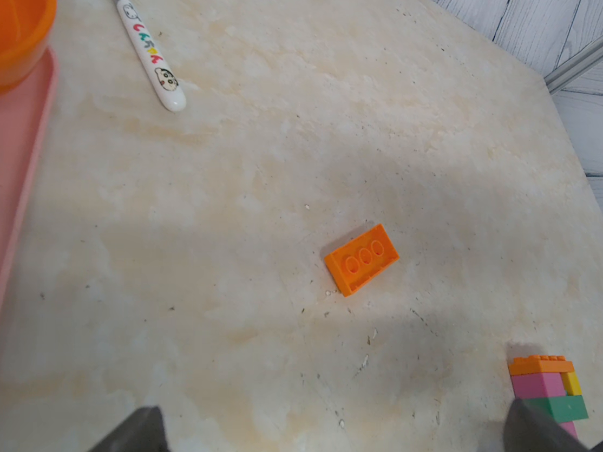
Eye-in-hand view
The orange brick at pixel (362, 259) on the left side of the tool?
A: Yes B: No
B

How far must I push the gripper forward so the fingertips line up with the orange brick at pixel (362, 259)?
A: 6.8 inches B: 4.4 inches
A

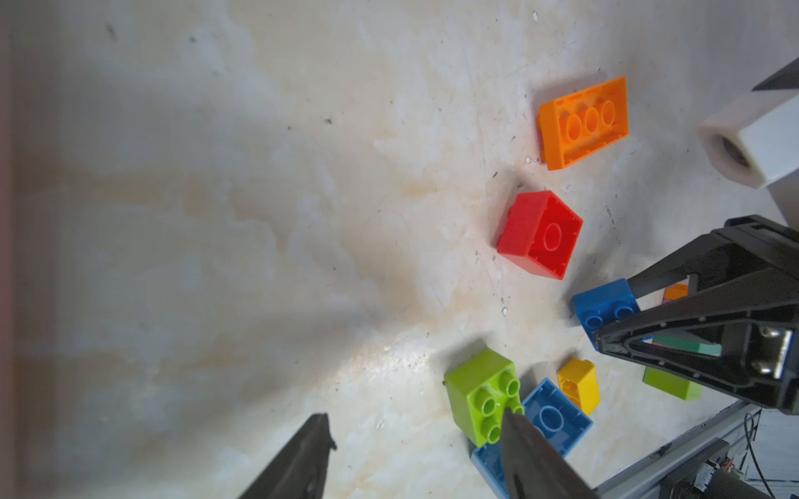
The lime square plastic brick on the left side of the tool?
A: Yes B: No
B

How far must I push the gripper forward so the fingertips line up with the lime square plastic brick?
A: 1.2 inches B: 0.6 inches
A

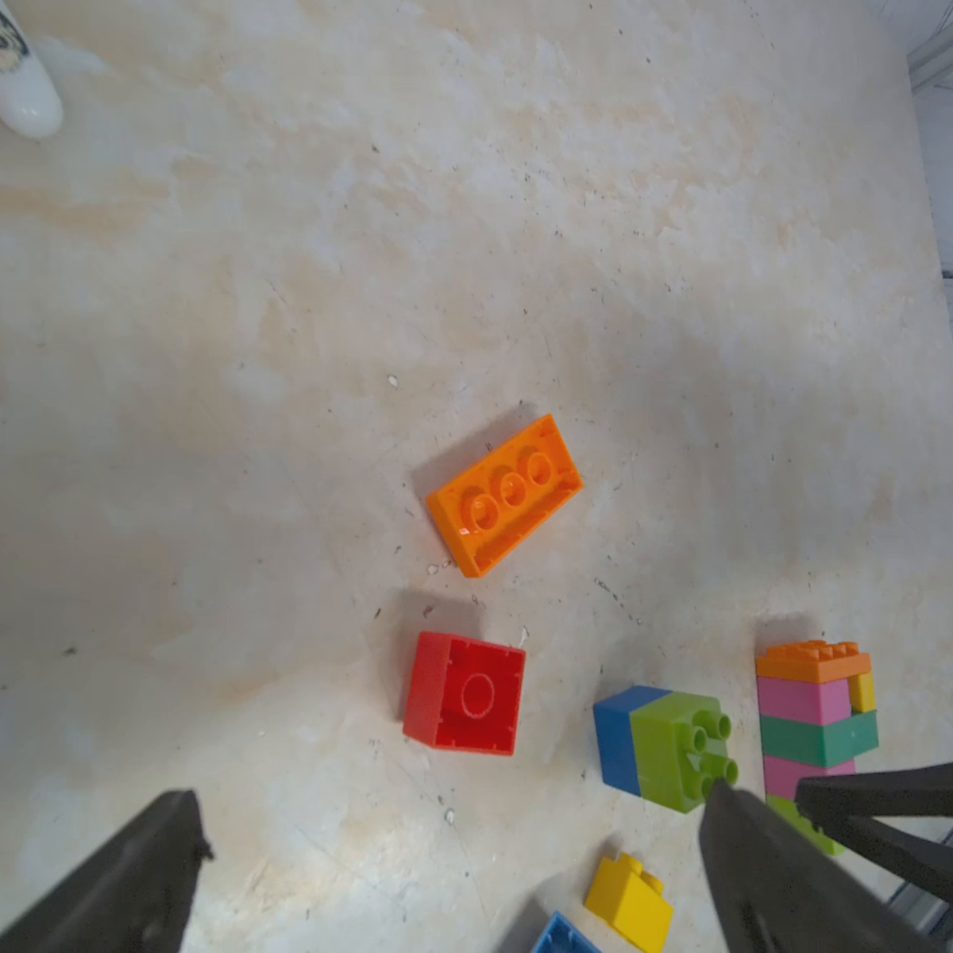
The orange long brick at pixel (502, 491) on the left side of the tool?
A: Yes B: No
B

How far must I push the gripper forward so the fingertips line up with the orange long brick at pixel (502, 491)?
A: 3.1 inches B: 4.4 inches C: 2.2 inches D: 6.2 inches
B

